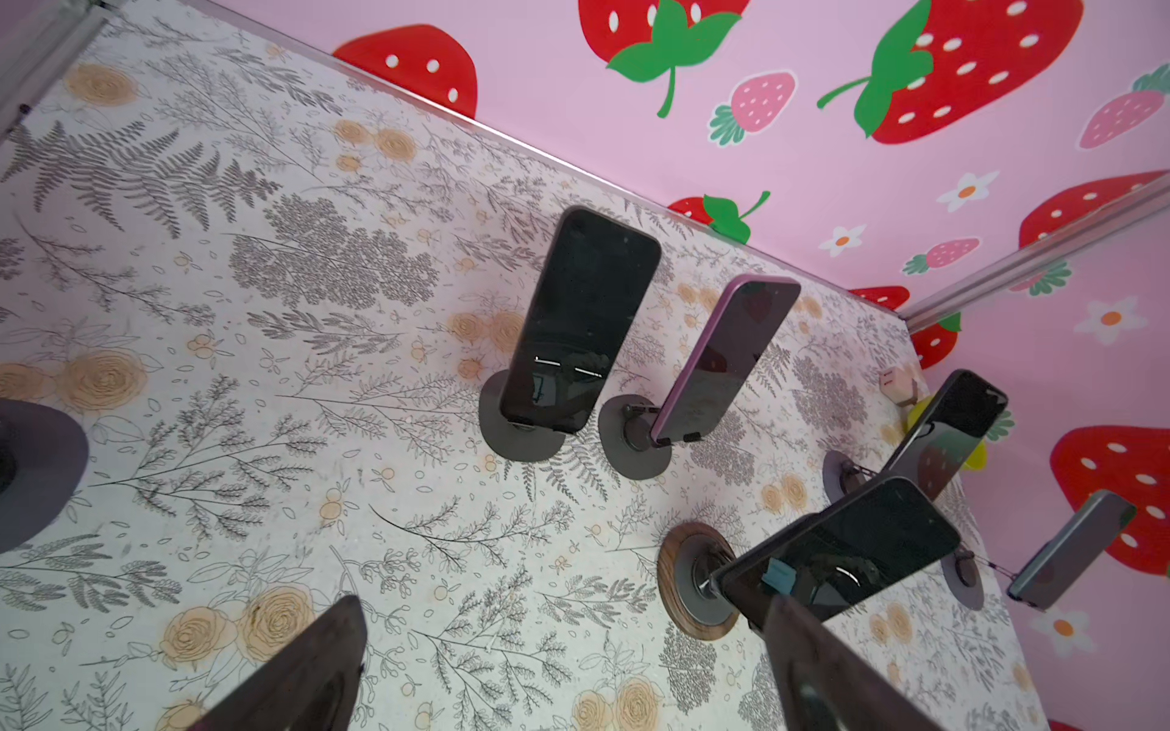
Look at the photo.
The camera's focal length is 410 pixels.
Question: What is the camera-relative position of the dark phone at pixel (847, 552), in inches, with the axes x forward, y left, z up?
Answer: (11.2, -7.6, -4.3)

